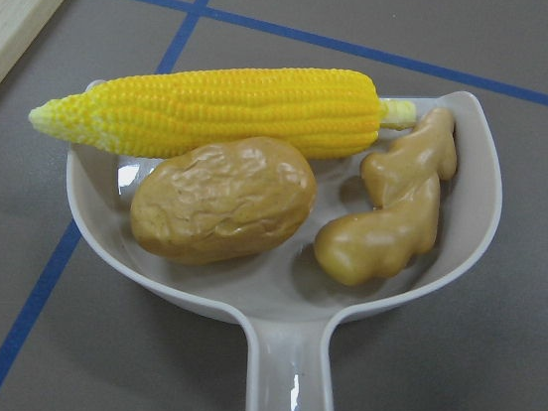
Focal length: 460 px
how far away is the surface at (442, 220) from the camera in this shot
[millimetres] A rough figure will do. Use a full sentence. The camera is separated from the surface at (442, 220) by 255 mm.
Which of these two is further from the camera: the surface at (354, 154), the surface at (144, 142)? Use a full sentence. Between the surface at (354, 154) and the surface at (144, 142), the one lying at greater depth is the surface at (354, 154).
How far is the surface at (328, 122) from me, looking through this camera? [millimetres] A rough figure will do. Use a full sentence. In this image, the depth of the surface at (328, 122) is roughly 234 mm.
